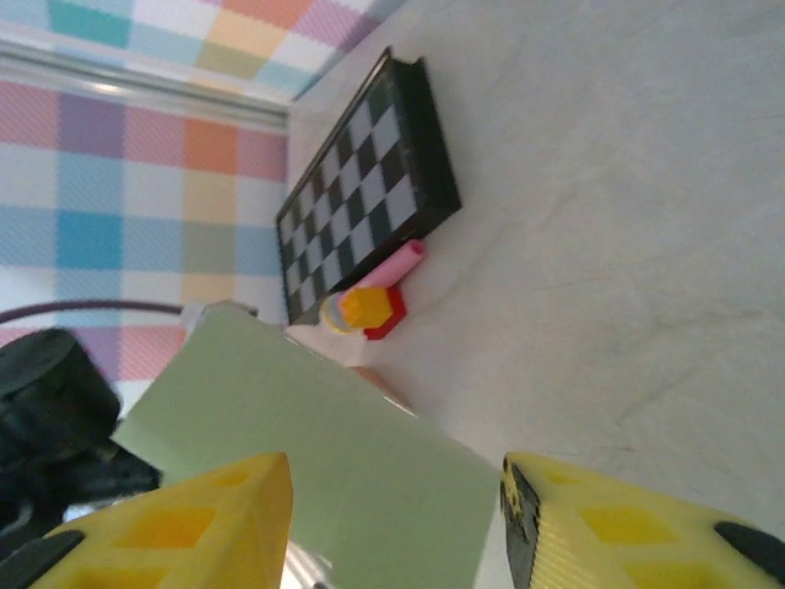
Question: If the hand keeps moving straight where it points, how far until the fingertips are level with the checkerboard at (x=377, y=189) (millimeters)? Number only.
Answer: 421

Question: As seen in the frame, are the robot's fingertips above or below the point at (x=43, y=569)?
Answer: above

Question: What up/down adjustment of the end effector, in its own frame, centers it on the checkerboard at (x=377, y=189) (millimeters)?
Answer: down: 47

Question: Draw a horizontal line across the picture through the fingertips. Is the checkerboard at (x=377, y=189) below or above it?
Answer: above

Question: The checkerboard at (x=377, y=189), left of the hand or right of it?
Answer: left

